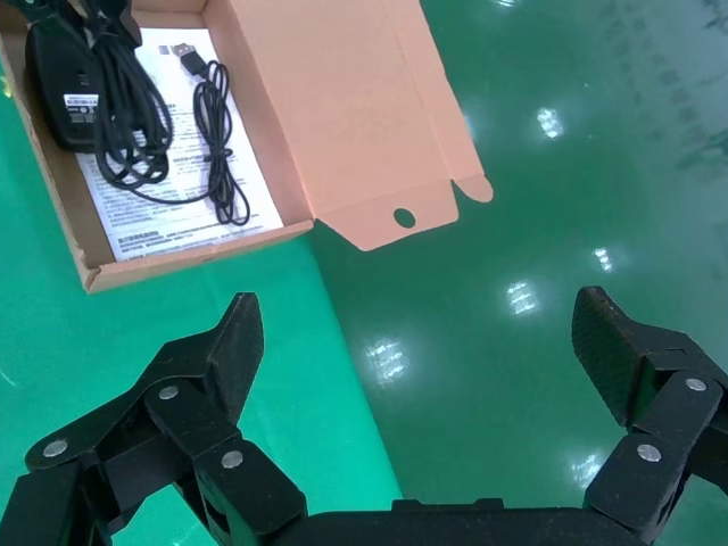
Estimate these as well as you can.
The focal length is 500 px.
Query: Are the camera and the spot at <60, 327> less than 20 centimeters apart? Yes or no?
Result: no
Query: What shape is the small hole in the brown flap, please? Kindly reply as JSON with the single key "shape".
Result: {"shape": "round"}
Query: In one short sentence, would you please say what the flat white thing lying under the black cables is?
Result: It is a sheet of paper with printing on it.
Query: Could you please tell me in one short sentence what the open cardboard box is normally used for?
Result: It is normally used for packing, storing or shipping goods.
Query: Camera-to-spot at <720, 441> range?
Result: The camera sees the spot at <720, 441> at a depth of 9.3 centimeters.
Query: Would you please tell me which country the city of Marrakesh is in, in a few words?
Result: It is in Morocco.
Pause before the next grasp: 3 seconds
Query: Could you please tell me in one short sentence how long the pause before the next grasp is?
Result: The pause before the next grasp is 3 seconds.
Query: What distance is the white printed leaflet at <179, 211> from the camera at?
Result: The white printed leaflet at <179, 211> appears at a camera distance of 43.3 centimeters.
